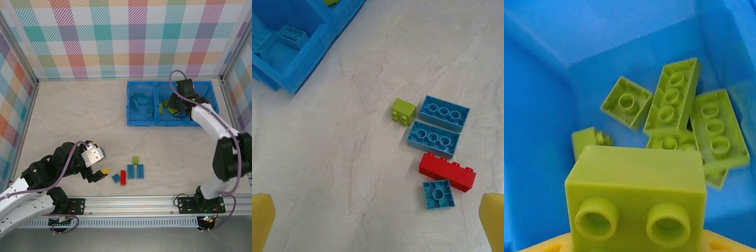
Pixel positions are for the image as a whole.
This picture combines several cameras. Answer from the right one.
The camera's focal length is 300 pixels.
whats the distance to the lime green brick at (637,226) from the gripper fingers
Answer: 2.8 cm
